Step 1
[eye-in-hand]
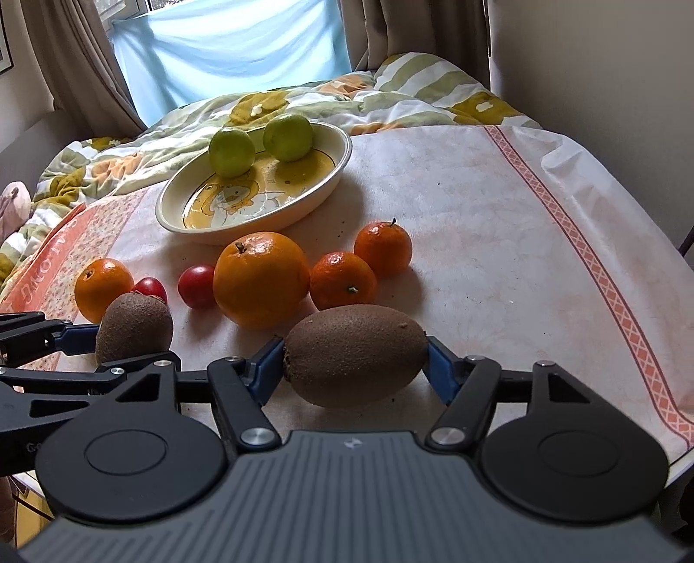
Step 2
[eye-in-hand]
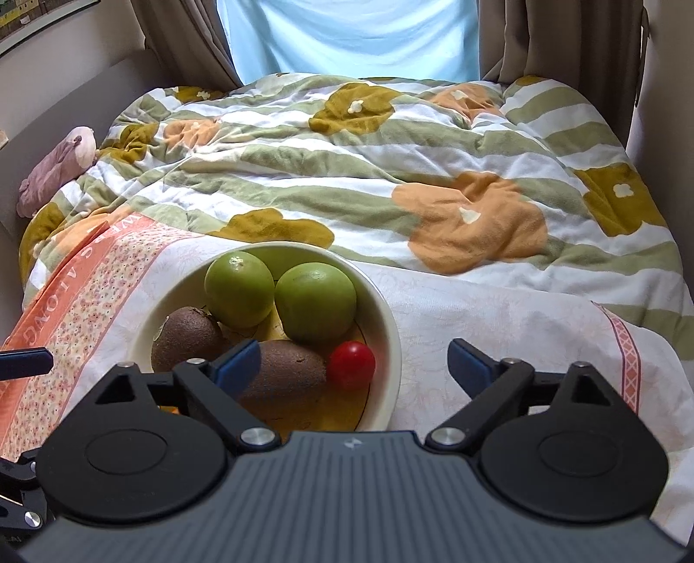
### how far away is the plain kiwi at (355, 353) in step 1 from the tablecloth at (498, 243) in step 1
15.6 centimeters

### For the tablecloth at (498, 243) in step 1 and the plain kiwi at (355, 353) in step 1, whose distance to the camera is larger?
the tablecloth

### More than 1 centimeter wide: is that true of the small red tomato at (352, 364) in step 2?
yep

